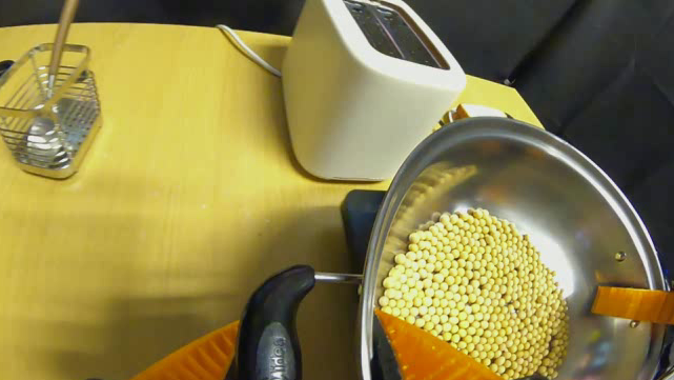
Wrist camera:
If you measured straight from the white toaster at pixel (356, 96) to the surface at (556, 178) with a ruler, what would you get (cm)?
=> approx. 17.9cm
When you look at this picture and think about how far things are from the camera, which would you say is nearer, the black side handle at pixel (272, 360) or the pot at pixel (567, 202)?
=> the black side handle
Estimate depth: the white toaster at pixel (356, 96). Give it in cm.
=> approx. 26.0cm
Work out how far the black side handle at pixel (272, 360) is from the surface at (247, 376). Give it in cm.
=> approx. 1.0cm
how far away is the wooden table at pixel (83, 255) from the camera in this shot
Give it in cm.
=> approx. 22.3cm
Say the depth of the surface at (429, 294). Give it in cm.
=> approx. 19.1cm
